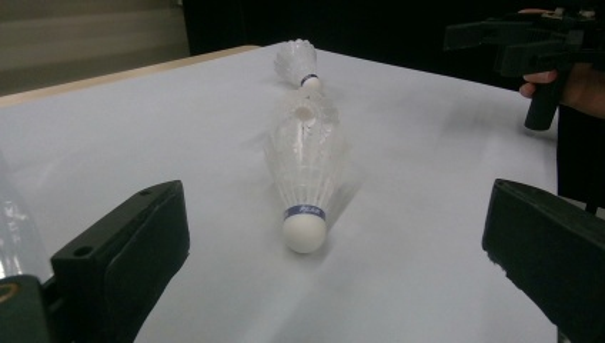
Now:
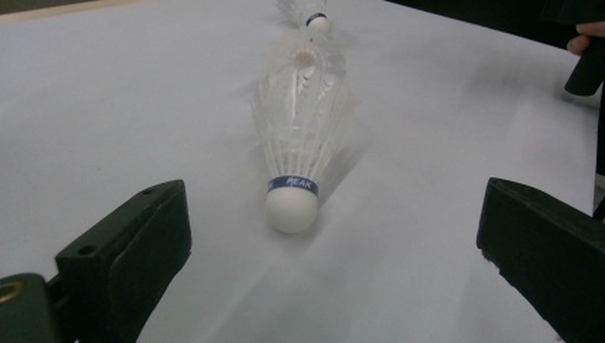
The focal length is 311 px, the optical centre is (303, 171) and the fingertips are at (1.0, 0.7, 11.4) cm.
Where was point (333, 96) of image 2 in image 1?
[331, 140]
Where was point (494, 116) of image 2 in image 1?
[468, 151]
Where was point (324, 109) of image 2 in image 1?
[325, 151]
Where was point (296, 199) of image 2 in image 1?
[308, 223]
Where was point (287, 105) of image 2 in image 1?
[295, 149]
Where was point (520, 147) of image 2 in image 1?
[493, 175]
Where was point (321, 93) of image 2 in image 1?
[322, 138]
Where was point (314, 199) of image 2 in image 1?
[323, 223]
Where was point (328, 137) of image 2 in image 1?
[331, 174]
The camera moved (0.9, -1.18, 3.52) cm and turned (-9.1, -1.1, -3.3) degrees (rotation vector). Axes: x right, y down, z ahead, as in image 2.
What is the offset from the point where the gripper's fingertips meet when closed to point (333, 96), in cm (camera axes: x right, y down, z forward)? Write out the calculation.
In image 1: (331, 140)
Lens distortion: small
With the camera's turn undone = (331, 140) rotated by (9.1, 1.1, 3.3) degrees = (341, 91)
Parallax in x = 341 - 333 = 8 px, too small to triangulate
Estimated depth ≈ 17.2 cm
Right of the camera = (x - centre x) · depth / focal length = (333 - 303) · 17.2 / 311 = 1.7 cm
Down from the camera = (y - centre y) · depth / focal length = (96 - 171) · 17.2 / 311 = -4.1 cm
From the fingertips = (right, down, depth) - fingertips = (1.7, -4.1, 17.2) - (1.0, 0.7, 11.4) = (0.7, -4.8, 5.8) cm
Would closing now pinch that exact spot? no
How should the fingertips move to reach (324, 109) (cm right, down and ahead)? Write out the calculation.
In image 1: (325, 151)
Lens distortion: small
With the camera's turn undone = (325, 151) rotated by (9.1, 1.1, 3.3) degrees = (334, 102)
Parallax in x = 334 - 324 = 10 px
Pixels from centre = 334 - 303 = 31 px
Depth = (focal length · move right - pixels from centre · move ahead) / parallax = (311 · 0.9 - 31 · 3.52) / 10 = (279.9 - 109.12) / 10 = 170.78 / 10 = 17.1 cm
Right of the camera = (x - centre x) · depth / focal length = (324 - 303) · 17.1 / 311 = 1.2 cm
Down from the camera = (y - centre y) · depth / focal length = (109 - 171) · 17.1 / 311 = -3.4 cm
From the fingertips = (right, down, depth) - fingertips = (1.2, -3.4, 17.1) - (1.0, 0.7, 11.4) = (0.2, -4.1, 5.7) cm
Would closing now pinch that exact spot? no
